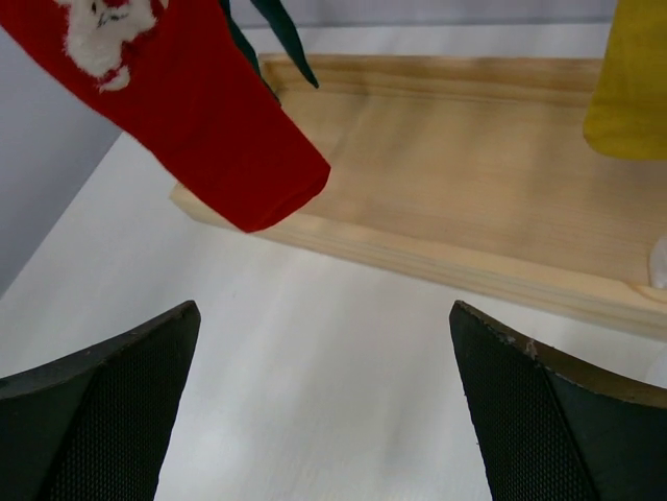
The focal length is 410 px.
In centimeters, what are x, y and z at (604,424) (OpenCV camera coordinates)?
(4.5, 2.8, 6.7)

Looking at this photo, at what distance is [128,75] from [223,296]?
28.8 centimetres

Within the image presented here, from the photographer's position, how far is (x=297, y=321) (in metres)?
0.397

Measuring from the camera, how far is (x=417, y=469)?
12.09 inches

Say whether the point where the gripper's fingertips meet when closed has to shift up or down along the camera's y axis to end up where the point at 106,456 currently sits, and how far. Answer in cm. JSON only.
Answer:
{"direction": "down", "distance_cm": 2.5}

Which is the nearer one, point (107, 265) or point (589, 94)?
point (589, 94)

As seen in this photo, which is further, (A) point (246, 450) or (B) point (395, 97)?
(B) point (395, 97)

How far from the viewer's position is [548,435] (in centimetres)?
8.4

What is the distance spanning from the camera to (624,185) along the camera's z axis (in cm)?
35.7

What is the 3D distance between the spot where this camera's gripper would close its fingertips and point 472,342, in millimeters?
52

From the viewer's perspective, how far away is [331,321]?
0.386 m

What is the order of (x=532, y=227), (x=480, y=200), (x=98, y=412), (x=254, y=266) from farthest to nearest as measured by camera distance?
(x=254, y=266) > (x=480, y=200) > (x=532, y=227) > (x=98, y=412)

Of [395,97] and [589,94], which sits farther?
[395,97]

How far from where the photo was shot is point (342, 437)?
0.334m

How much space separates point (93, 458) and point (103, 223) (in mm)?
552

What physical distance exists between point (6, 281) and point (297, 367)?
0.499 meters

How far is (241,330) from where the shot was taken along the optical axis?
412 millimetres

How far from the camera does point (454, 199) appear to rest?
40.3cm

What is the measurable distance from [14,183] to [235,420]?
513 mm

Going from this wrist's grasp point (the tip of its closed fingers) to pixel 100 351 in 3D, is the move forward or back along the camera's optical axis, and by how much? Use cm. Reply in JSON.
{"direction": "back", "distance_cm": 5.1}

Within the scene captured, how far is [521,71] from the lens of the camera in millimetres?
401

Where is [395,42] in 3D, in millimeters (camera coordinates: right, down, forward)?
(85, -288, 554)

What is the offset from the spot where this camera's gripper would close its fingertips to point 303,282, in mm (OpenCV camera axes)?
(-26, 9, 267)

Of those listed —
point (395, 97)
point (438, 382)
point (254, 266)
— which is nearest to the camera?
point (438, 382)

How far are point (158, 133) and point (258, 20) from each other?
57.6 cm

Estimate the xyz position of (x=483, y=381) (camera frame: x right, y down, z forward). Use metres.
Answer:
(0.044, 0.038, 0.120)

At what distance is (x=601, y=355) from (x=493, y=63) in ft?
0.954
